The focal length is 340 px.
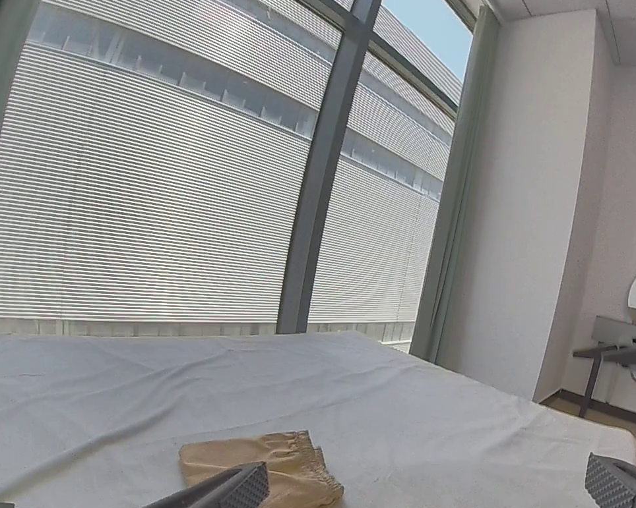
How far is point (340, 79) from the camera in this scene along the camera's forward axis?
1.724 m

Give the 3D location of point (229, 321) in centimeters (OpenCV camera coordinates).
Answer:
(-41.7, 30.5, 160.6)

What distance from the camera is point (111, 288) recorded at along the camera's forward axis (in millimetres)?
1265

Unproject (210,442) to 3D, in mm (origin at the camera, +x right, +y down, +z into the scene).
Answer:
(-224, 348, 607)

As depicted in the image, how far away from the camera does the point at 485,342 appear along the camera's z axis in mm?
2006

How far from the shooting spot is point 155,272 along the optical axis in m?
1.374

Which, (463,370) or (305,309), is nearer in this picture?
(305,309)

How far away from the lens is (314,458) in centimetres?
57.6

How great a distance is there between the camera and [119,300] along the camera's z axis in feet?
4.224

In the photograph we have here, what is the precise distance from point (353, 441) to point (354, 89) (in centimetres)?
163.1

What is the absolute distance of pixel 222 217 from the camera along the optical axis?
5.035 feet

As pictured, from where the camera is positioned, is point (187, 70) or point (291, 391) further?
point (187, 70)

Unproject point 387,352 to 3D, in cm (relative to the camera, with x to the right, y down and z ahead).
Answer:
(31.4, 46.3, 154.0)

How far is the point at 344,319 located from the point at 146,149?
1286mm

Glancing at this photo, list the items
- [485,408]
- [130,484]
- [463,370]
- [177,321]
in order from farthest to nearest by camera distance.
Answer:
1. [463,370]
2. [177,321]
3. [485,408]
4. [130,484]

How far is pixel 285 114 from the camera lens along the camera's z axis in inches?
65.08

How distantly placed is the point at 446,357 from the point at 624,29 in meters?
2.949

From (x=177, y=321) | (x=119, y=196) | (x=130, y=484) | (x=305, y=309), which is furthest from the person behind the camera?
(x=305, y=309)

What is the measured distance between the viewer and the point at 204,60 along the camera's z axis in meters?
1.371

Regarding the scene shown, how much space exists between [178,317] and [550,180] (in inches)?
87.59

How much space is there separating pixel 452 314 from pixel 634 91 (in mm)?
2508

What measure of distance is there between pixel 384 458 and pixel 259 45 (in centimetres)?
168.9

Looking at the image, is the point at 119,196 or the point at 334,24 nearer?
the point at 119,196
